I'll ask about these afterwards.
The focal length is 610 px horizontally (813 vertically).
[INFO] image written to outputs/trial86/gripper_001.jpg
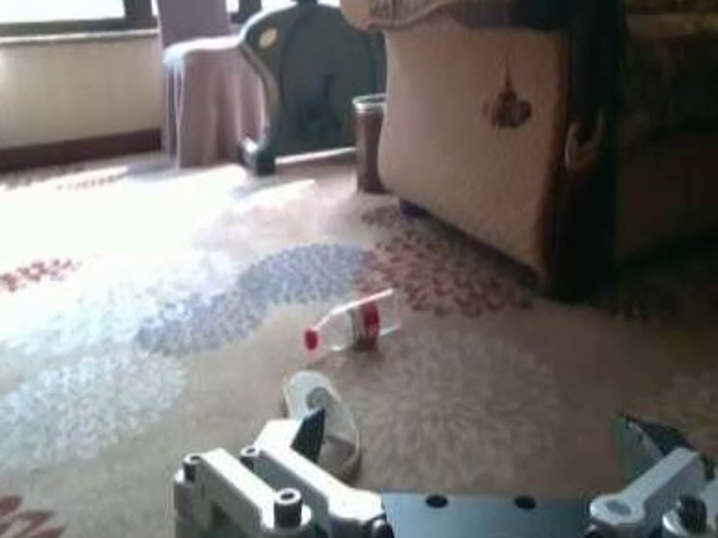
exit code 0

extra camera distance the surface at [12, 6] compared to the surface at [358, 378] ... 2.05 meters
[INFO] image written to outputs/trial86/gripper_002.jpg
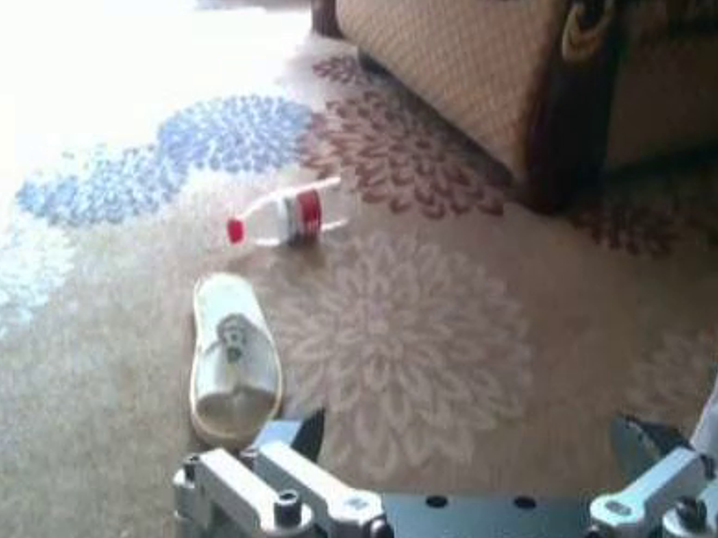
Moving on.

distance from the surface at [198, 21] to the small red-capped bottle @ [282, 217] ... 1.18 meters
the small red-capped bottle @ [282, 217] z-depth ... 0.99 meters
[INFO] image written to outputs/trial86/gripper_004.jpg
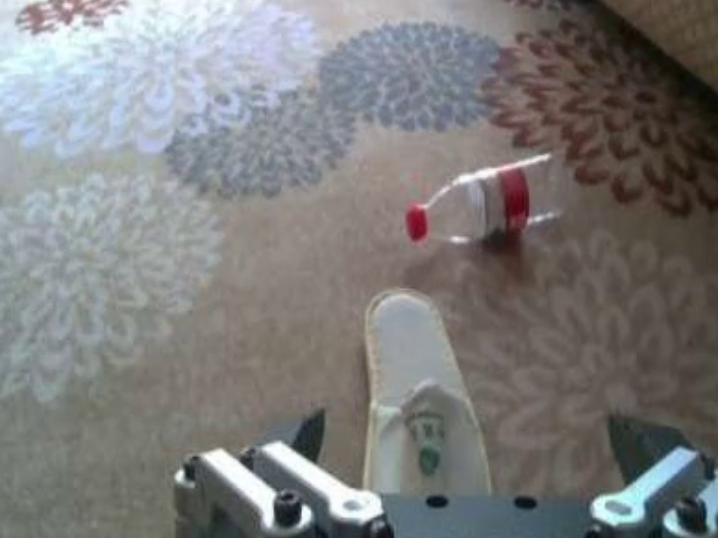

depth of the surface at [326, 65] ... 1.10 meters
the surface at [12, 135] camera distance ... 0.97 meters
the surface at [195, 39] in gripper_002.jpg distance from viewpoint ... 1.84 meters
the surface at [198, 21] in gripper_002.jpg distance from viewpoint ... 1.98 meters
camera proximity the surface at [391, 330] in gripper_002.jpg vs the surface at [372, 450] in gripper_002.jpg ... The surface at [372, 450] in gripper_002.jpg
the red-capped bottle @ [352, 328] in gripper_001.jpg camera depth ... 1.21 meters
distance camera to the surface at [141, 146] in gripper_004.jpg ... 0.93 meters
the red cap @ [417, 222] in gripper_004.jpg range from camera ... 0.70 meters
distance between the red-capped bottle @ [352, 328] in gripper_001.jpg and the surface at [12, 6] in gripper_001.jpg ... 2.80 meters
